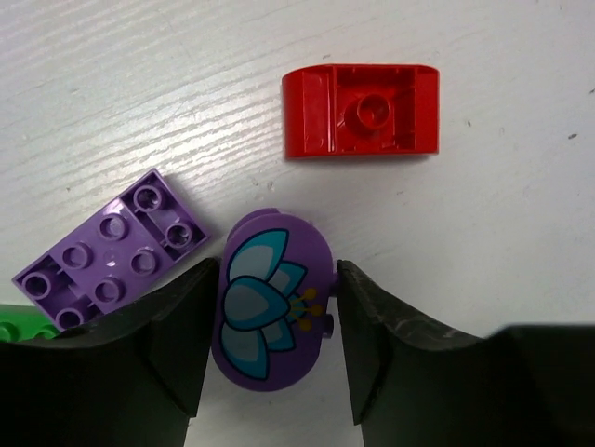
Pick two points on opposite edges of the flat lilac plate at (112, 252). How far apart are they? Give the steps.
Actual size ≈ 6.2 cm
Opposite edges: (44, 312), (182, 205)
Size in the image = √((182 - 44)² + (312 - 205)²) = 175 px
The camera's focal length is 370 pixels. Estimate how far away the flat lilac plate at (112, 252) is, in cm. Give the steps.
Distance from the camera = focal length · actual size / size in the image = 370 · 6.2 / 175 = 13.1 cm
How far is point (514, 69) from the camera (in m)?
0.159
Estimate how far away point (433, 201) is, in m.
0.161
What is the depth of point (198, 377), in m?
0.107
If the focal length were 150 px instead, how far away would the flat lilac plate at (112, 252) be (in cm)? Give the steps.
Distance from the camera = focal length · actual size / size in the image = 150 · 6.2 / 175 = 5.3 cm
